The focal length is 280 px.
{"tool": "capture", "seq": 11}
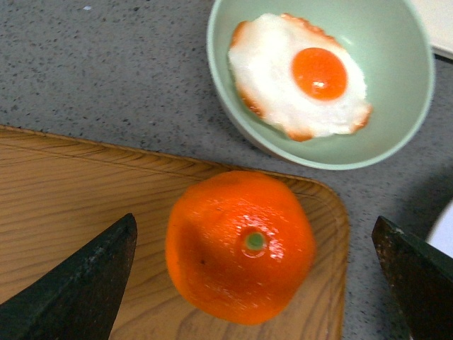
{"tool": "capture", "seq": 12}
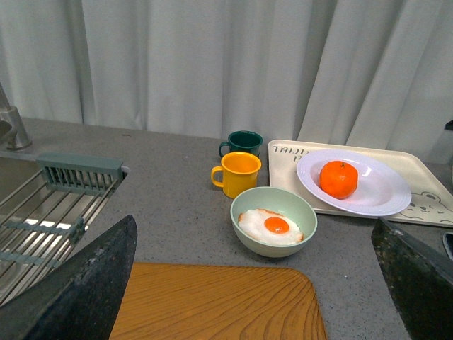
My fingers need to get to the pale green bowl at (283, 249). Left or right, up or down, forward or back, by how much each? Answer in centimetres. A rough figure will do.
right by 7 cm, then down by 22 cm, then forward by 21 cm

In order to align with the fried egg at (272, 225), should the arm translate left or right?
right

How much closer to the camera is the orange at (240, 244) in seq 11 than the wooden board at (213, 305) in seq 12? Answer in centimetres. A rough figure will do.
23 cm

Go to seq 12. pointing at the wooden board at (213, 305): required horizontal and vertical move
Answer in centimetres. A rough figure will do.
left by 3 cm, then down by 25 cm

